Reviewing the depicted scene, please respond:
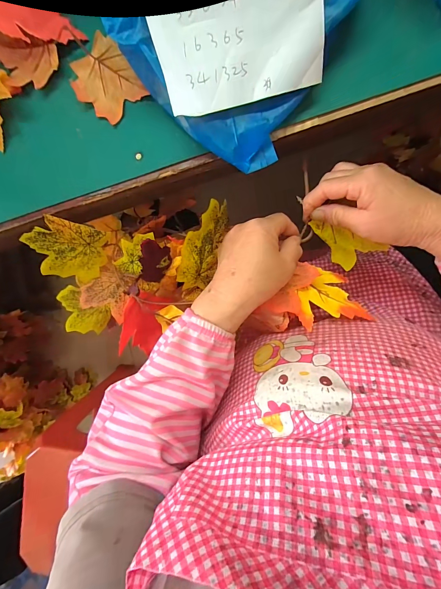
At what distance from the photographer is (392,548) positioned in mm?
125

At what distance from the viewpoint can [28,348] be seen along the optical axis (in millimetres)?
1044

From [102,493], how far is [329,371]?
0.209 metres

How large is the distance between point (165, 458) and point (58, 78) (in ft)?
1.315

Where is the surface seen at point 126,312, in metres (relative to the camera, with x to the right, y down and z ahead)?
(-0.116, 0.022, 0.353)

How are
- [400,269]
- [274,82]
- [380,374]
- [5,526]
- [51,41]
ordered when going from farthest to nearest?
[5,526] > [400,269] > [51,41] > [274,82] > [380,374]

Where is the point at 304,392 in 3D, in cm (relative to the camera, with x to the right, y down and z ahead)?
(6.7, 7.8, 22.8)

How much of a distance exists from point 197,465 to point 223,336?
0.336 feet

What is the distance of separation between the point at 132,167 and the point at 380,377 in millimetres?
304

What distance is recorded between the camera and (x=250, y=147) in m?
0.274

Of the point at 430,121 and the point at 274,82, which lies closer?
the point at 274,82

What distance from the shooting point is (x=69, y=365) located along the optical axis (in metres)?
1.146

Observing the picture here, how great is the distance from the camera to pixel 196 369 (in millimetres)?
245

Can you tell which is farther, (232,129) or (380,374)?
(232,129)

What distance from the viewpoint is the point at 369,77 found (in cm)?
27.2

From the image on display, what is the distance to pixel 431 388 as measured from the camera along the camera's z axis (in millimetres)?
208

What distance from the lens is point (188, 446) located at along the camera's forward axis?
10.57 inches

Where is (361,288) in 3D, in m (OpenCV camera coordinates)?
(0.193, -0.008, 0.391)

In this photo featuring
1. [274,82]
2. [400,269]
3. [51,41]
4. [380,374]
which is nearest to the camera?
[380,374]

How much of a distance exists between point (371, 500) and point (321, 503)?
0.079ft

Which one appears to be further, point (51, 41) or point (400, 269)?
point (400, 269)

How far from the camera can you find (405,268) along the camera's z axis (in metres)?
0.394

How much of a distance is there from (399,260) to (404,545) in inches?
14.28
